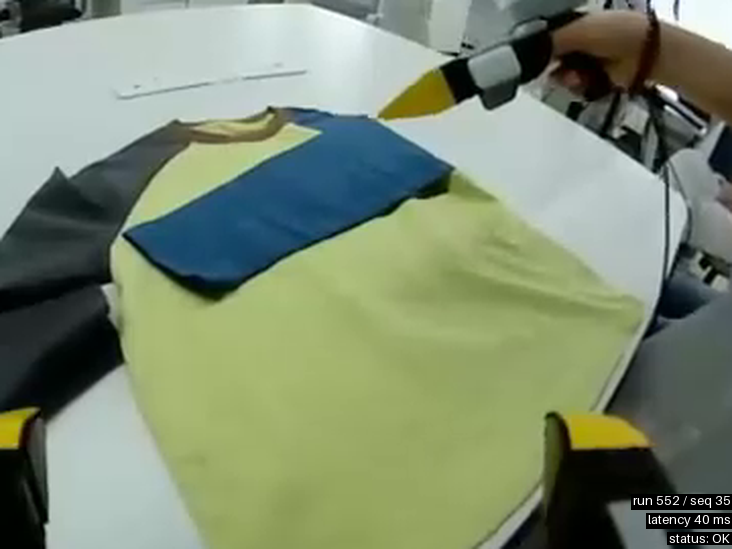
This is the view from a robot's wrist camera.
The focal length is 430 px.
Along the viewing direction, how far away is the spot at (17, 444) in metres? Approx. 0.071 meters
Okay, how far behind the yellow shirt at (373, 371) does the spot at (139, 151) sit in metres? Approx. 0.111 meters
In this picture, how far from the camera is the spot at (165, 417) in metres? Approx. 0.193 meters
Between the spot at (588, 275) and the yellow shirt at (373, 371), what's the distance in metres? Approx. 0.243 meters
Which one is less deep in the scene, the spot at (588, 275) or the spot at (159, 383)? The spot at (159, 383)
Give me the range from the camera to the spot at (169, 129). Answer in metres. Approx. 0.390 meters
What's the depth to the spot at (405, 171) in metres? Approx. 0.414 meters
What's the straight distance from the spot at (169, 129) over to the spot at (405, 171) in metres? Approx. 0.246 meters
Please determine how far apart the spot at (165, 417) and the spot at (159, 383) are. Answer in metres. Approx. 0.021 meters
